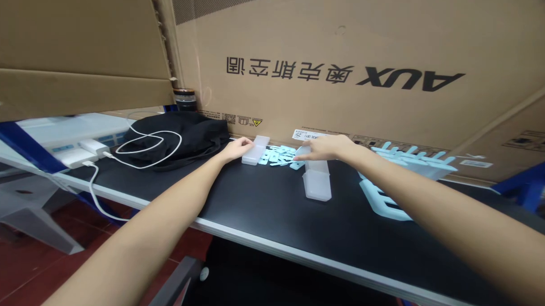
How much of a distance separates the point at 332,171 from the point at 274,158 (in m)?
0.167

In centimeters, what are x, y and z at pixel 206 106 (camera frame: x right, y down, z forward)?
(-24.9, -23.2, 50.0)

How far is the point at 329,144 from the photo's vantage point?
0.328m

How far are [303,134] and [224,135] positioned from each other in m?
0.280

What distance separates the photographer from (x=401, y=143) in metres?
0.493

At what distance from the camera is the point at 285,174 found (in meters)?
0.423

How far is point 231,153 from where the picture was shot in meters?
0.371

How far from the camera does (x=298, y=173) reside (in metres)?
0.439

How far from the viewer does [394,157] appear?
42.5 cm

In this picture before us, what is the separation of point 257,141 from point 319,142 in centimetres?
22.0

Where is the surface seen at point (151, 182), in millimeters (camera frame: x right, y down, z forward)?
(-336, 111, 360)

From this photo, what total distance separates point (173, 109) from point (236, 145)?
362 millimetres

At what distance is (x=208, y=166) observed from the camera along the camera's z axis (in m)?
0.306

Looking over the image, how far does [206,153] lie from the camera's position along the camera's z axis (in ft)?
1.395

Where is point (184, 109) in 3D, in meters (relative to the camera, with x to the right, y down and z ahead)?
(-0.315, -0.205, 0.468)

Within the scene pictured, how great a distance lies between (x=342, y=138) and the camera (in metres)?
0.339
